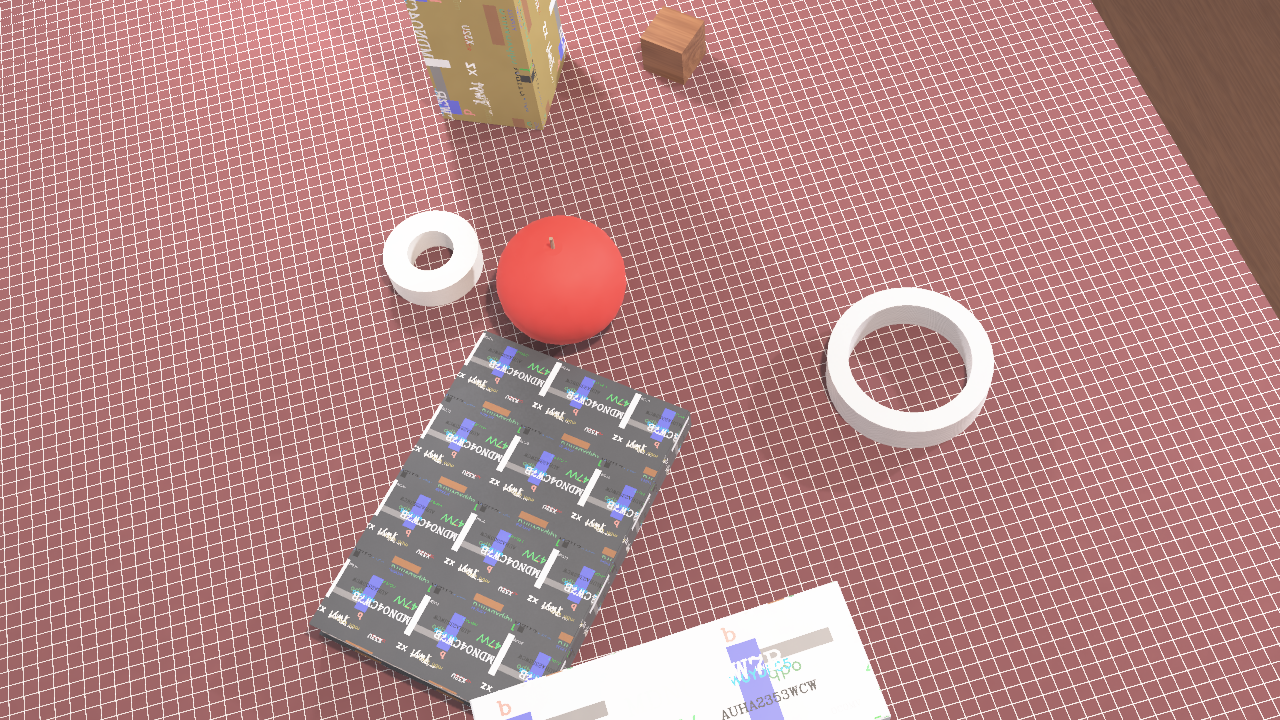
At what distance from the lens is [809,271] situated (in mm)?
888

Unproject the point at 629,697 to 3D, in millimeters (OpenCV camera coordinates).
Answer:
(-4, 140, 551)

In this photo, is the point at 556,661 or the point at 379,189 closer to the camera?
the point at 556,661

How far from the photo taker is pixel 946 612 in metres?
0.77

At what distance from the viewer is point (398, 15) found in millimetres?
1028

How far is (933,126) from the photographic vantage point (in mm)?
936

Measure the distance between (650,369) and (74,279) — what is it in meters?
0.41

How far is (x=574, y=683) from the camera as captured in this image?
21.87 inches

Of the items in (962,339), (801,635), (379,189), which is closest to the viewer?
(801,635)

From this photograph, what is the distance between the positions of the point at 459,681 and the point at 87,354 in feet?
1.19

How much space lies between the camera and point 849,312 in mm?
843

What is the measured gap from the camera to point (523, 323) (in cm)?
83.4

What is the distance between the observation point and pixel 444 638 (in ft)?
2.51

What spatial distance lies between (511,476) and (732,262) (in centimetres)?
21.4

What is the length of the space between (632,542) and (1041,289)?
0.32 m

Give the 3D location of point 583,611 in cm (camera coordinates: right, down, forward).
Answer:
(-3.3, 14.5, 76.6)

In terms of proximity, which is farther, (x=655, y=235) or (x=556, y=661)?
(x=655, y=235)
